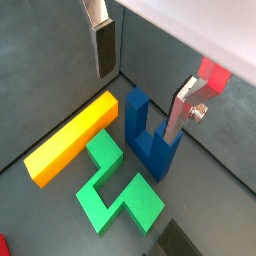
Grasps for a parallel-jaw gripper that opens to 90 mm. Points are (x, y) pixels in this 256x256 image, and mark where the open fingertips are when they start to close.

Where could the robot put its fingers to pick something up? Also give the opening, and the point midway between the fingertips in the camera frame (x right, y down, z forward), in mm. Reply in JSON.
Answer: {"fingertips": [[83, 224], [106, 197]], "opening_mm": 50, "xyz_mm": [-52, 106, 271]}

